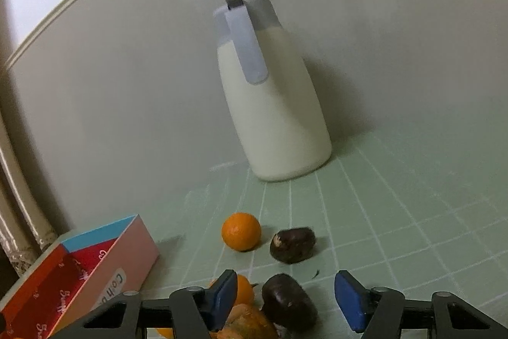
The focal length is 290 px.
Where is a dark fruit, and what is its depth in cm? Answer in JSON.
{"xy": [290, 307], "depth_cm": 15.5}
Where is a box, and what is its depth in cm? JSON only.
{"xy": [95, 280], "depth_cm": 20.2}
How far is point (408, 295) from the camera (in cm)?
16.3
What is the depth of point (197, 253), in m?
0.300
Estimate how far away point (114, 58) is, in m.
0.456
